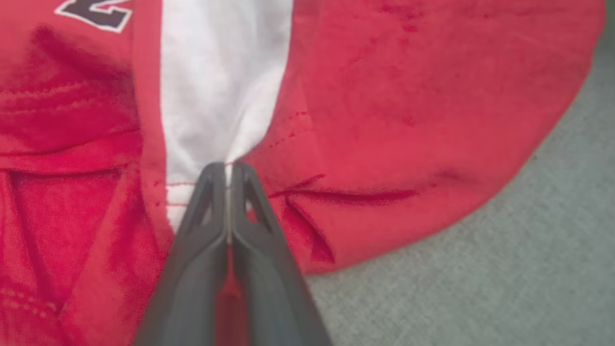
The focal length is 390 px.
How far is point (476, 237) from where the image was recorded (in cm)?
15.2

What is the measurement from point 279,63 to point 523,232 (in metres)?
0.115

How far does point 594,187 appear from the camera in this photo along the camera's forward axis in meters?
0.182

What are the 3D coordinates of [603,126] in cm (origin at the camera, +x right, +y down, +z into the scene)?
(13.6, -2.2, 20.1)

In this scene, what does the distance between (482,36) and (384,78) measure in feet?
0.136

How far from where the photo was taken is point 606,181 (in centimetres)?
18.6

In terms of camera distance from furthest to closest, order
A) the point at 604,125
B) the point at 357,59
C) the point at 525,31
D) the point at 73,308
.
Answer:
the point at 604,125
the point at 525,31
the point at 357,59
the point at 73,308

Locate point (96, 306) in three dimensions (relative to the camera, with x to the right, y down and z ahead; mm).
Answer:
(-53, 34, 92)

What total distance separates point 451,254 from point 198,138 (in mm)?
97

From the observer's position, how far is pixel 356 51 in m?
0.130

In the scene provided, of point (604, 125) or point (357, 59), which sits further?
point (604, 125)

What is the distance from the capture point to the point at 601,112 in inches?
8.06

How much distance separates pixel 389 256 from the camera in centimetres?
13.6

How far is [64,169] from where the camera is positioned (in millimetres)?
102

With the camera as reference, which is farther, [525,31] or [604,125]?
[604,125]

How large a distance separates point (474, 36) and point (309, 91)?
6.4 centimetres

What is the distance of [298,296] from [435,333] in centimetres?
7.8

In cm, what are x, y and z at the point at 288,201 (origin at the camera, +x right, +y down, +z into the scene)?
(-0.6, 0.8, 11.6)

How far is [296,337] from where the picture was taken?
64mm

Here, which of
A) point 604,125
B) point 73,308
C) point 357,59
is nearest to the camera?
point 73,308

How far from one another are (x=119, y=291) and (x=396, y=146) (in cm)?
9.2

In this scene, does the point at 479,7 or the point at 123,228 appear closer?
the point at 123,228

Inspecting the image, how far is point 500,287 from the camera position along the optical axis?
147 millimetres
